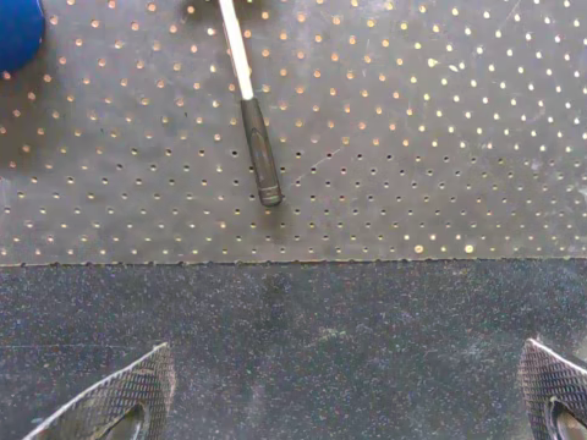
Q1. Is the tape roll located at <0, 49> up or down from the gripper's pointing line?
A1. Up.

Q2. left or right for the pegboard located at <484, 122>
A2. Right.

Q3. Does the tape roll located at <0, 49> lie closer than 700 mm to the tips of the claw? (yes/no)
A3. Yes.

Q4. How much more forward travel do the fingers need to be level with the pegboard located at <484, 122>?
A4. 10.6 in.

